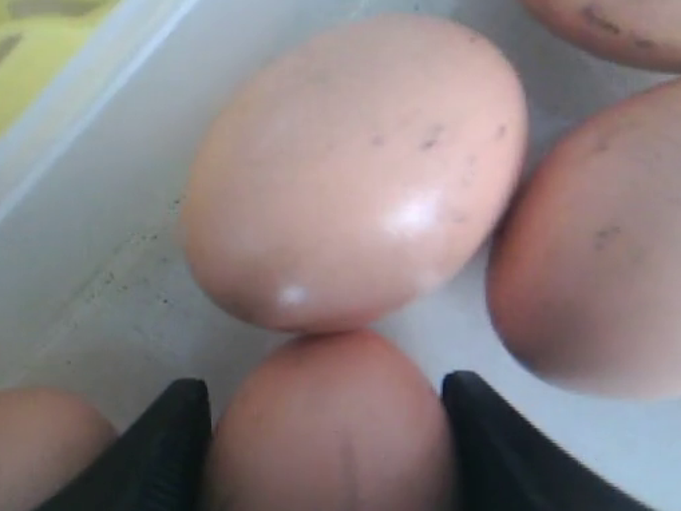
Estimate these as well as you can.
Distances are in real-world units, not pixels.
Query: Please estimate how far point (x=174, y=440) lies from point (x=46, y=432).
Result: 2.1 centimeters
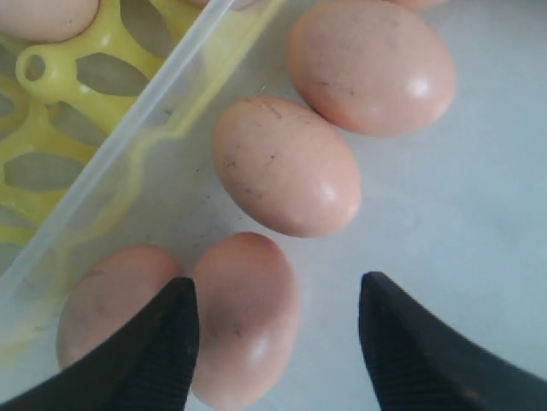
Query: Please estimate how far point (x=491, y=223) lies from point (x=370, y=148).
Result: 5.4 centimeters
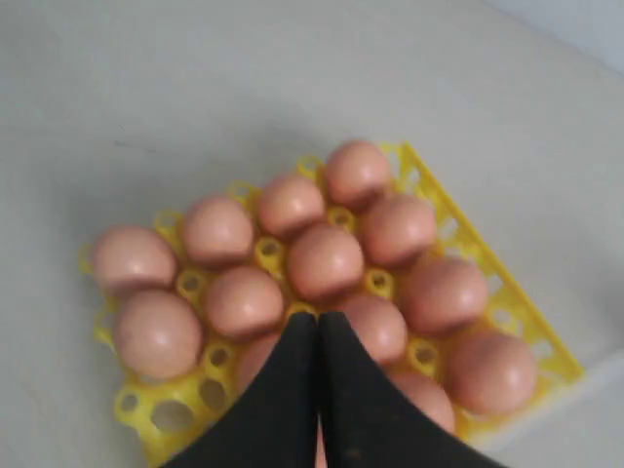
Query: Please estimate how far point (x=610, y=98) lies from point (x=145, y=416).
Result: 41.9 centimeters
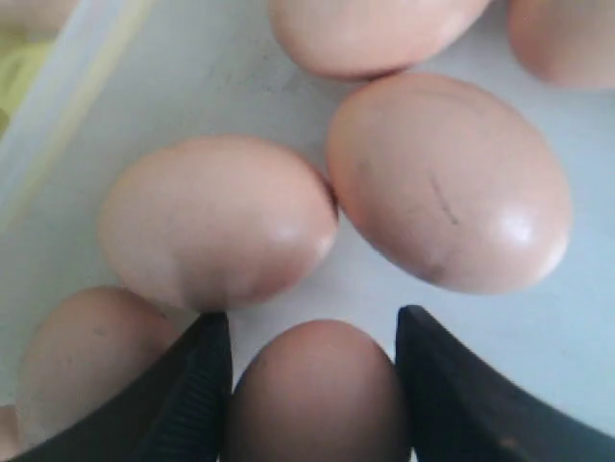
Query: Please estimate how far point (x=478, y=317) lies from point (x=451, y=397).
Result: 7.1 centimeters
